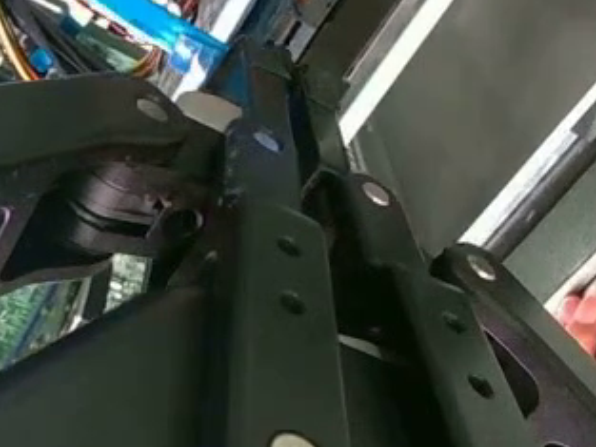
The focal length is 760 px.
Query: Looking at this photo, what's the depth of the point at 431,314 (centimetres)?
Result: Approximately 9.6 centimetres.
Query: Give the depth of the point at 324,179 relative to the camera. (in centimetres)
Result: Around 13.1 centimetres.
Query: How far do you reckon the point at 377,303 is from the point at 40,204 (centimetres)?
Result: 4.8 centimetres or so.
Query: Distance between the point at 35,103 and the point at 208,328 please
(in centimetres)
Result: Close to 3.8 centimetres.
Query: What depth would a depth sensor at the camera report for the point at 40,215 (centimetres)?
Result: 10.2 centimetres or so.
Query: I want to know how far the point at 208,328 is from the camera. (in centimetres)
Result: Around 8.1 centimetres.
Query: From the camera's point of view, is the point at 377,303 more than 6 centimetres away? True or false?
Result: true
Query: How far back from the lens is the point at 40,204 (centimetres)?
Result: It's about 10.2 centimetres away.
